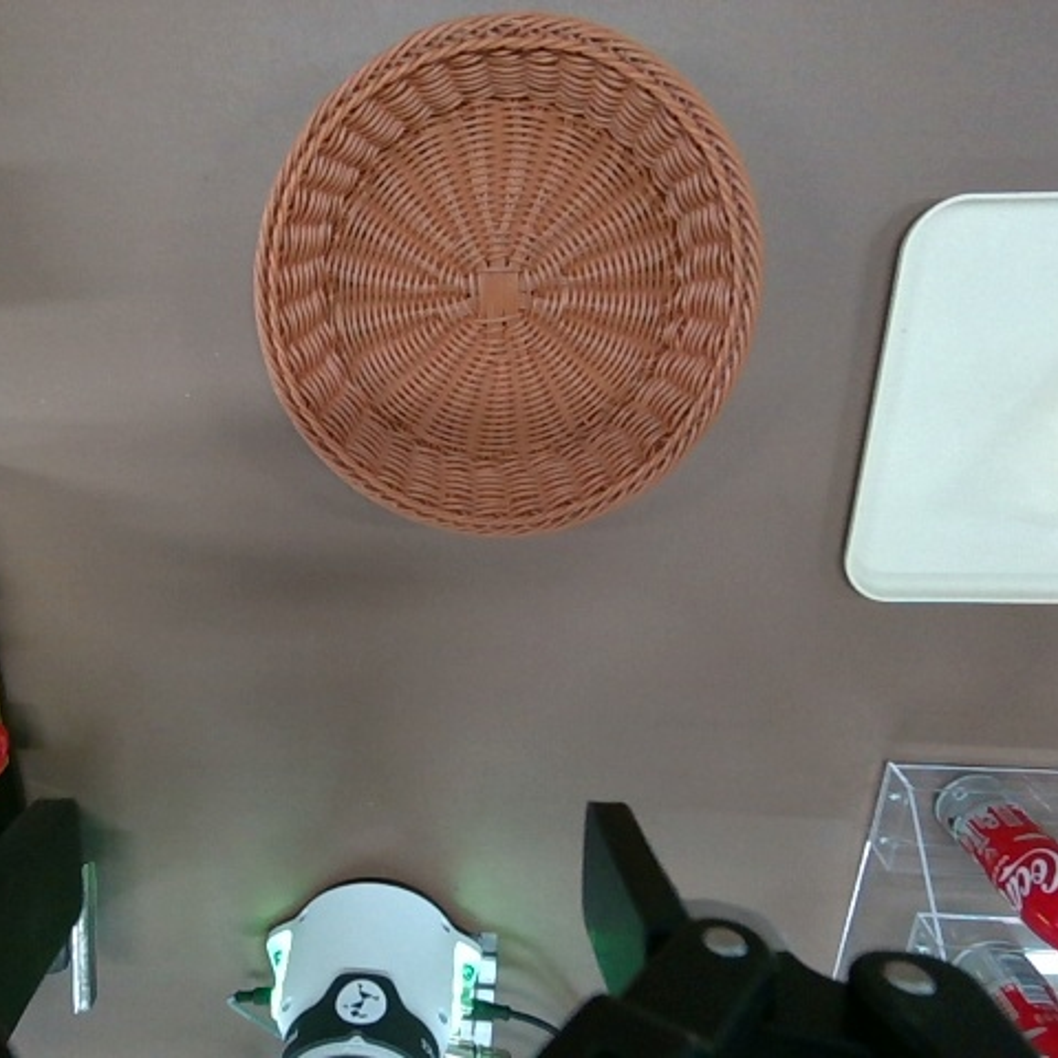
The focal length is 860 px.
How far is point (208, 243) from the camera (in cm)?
55.1
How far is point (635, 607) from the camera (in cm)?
62.3
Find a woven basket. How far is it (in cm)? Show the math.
Location: (508, 263)
Edge pixels: (256, 275), (759, 275)
Span in the image = 759 − 256 = 503 px
Actual span ≈ 28.9 cm
Depth = focal length × actual span ÷ span in the image = 860 × 28.9 ÷ 503 = 49.4 cm
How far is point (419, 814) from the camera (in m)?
0.702
